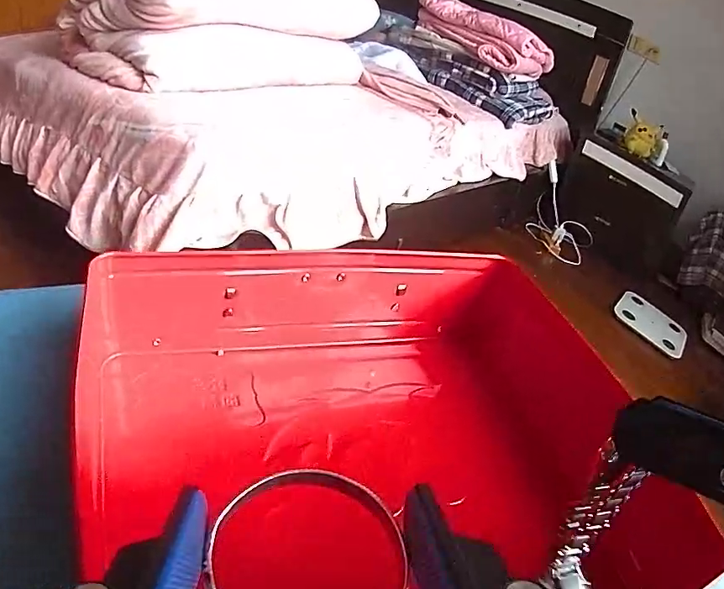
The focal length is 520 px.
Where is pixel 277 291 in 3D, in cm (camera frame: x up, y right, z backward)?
(0.2, -4.5, -27.6)

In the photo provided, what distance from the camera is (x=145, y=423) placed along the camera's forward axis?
0.758 ft

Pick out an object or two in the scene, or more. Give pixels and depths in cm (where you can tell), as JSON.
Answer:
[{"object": "red box", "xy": [306, 379], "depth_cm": 28.5}, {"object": "pink bed", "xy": [223, 128], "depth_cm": 81.9}, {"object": "silver bangle", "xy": [306, 569]}]

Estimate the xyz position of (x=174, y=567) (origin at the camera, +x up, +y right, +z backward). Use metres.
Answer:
(-0.050, -0.034, -0.081)

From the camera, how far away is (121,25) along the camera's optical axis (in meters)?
0.875

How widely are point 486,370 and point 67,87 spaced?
1.084 meters

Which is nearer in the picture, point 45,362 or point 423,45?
point 45,362

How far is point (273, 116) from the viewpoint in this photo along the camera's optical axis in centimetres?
93.5

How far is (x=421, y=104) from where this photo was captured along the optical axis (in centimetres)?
131.3

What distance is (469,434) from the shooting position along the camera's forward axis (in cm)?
28.3

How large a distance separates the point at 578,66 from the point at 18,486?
8.279ft

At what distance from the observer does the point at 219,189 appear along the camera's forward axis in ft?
2.654

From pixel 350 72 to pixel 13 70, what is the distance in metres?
0.954

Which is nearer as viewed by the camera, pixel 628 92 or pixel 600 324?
pixel 600 324

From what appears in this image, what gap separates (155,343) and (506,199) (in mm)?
1705

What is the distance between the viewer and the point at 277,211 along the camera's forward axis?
3.017 feet

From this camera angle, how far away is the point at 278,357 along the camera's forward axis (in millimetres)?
293

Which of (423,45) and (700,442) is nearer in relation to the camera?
(700,442)
